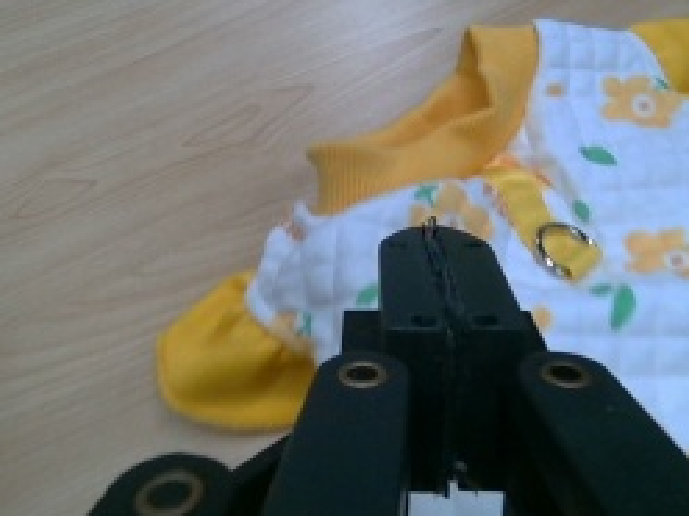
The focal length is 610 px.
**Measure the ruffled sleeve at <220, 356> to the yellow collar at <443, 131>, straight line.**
4.2 in or so.

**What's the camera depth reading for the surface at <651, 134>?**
Roughly 8.4 in.

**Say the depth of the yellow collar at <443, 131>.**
Maybe 8.3 in.

